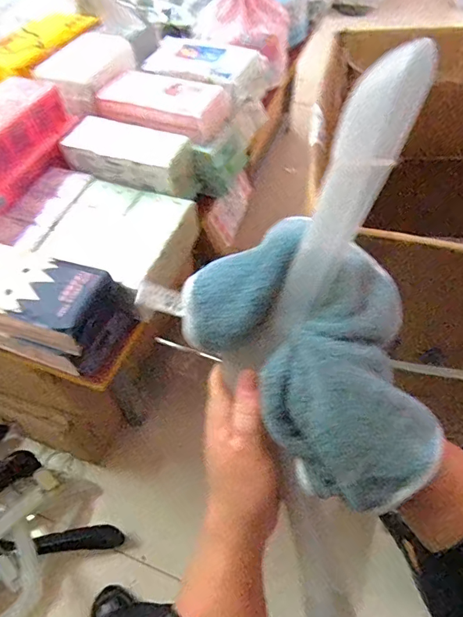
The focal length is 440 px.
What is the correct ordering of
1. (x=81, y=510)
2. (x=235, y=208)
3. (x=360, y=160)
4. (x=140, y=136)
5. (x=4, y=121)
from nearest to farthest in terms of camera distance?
(x=360, y=160) < (x=4, y=121) < (x=140, y=136) < (x=81, y=510) < (x=235, y=208)

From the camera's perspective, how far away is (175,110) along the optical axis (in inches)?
23.50

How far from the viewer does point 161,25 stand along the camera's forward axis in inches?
34.48

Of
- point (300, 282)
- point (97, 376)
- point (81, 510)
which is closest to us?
point (300, 282)

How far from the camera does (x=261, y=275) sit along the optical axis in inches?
11.02

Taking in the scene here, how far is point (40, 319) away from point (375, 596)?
0.620 metres

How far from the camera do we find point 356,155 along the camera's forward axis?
225mm

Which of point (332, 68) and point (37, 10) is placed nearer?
point (332, 68)

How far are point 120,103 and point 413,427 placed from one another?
579 mm

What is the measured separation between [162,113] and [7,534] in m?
0.744

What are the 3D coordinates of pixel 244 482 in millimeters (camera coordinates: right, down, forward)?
(8, 117, 293)

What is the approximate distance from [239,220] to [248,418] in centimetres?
90.0

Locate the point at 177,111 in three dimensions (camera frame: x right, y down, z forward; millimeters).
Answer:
(-74, -268, 593)

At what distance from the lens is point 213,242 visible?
1.067 m

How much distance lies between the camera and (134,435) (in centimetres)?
91.4

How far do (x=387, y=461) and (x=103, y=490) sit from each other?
2.447 ft

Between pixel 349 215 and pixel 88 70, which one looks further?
pixel 88 70

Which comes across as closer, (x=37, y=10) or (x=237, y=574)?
(x=237, y=574)

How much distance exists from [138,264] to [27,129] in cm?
25.2

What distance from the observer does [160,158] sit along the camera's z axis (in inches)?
22.78

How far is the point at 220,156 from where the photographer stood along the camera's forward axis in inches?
24.91

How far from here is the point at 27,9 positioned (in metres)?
0.842

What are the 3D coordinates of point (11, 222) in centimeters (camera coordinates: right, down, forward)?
(-28.3, -11.1, 55.9)
